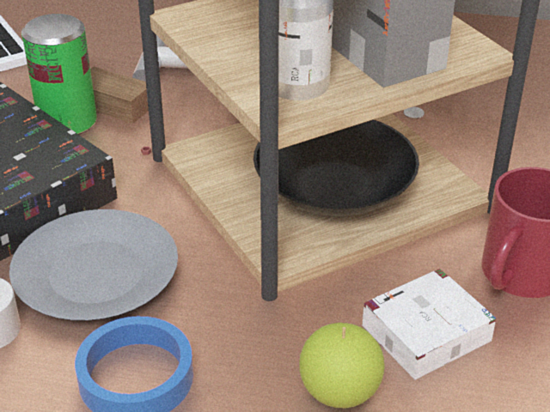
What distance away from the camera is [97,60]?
120.2cm

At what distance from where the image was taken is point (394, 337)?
79.4 centimetres

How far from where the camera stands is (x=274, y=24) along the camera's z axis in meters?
0.69

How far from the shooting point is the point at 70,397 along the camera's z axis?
774 mm

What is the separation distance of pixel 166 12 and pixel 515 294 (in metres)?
0.42

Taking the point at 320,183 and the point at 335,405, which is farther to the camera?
the point at 320,183

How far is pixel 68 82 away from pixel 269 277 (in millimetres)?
341

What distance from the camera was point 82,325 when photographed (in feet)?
2.75

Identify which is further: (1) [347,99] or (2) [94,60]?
(2) [94,60]

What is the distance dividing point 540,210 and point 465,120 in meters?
0.23

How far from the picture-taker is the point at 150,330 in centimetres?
80.8

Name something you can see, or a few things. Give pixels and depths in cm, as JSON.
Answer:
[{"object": "can", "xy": [60, 69], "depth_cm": 101.1}]

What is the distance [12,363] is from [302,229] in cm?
29.3

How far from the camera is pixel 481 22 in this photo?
128.3cm

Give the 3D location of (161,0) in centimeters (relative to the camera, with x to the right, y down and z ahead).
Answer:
(-15.7, -28.6, 133.4)

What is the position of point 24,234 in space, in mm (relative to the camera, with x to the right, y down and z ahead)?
(-237, 27, 909)

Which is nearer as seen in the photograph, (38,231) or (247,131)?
(38,231)

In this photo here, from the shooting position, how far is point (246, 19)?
3.012 feet
